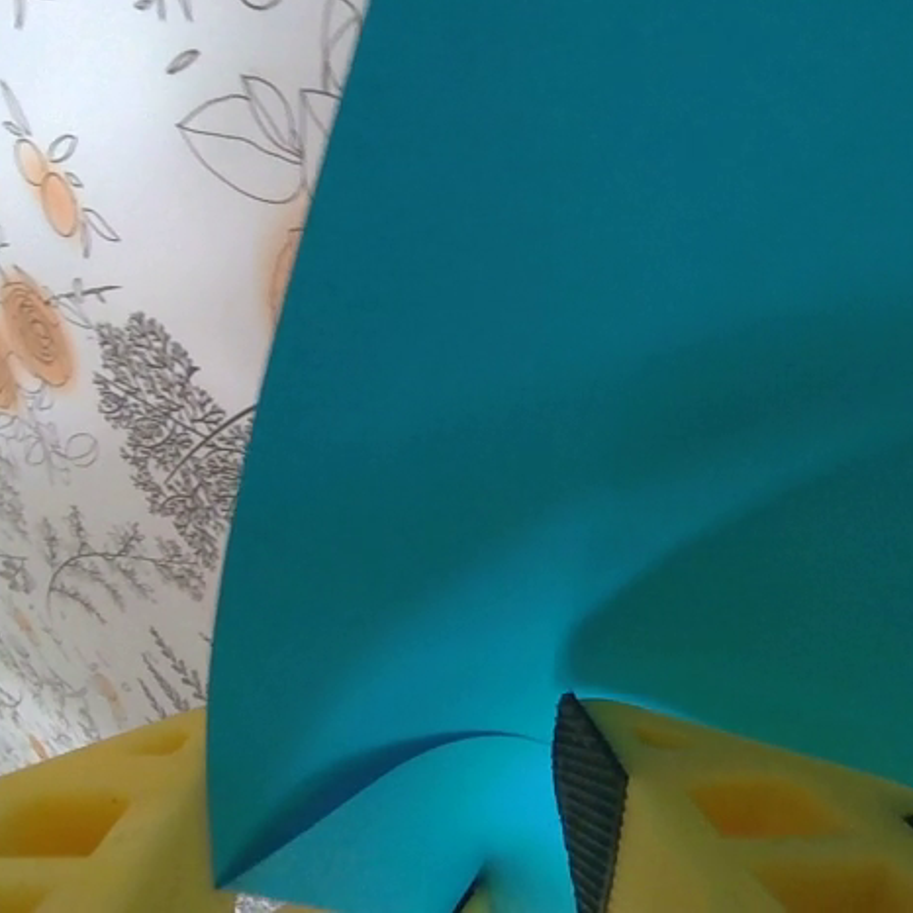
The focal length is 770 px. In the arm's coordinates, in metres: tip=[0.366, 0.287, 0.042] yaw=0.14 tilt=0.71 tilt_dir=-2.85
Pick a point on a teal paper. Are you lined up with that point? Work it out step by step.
Teal paper: at (639, 412)
Spot straight below the gripper: (409, 733)
Error right in the image ≈ 0.014 m
Error up in the image ≈ 0.039 m
Image right, in the arm's axes = (cos(yaw), sin(yaw)) = (cos(0.14), sin(0.14)) = (0.990, 0.140)
Image up, in the arm's axes = (-sin(yaw), cos(yaw)) = (-0.140, 0.990)
Move = error right × image right + error up × image up = 0.014 × (0.990, 0.140) + 0.039 × (-0.140, 0.990) = (0.008, 0.041) m
Goal = tip + move = (0.366, 0.287) + (0.008, 0.041) = (0.374, 0.328) m
Length of the move = √(0.008² + 0.041²) = 0.042 m
Lined up (within 0.02 m)? 0.042 ≥ 0.02, so no
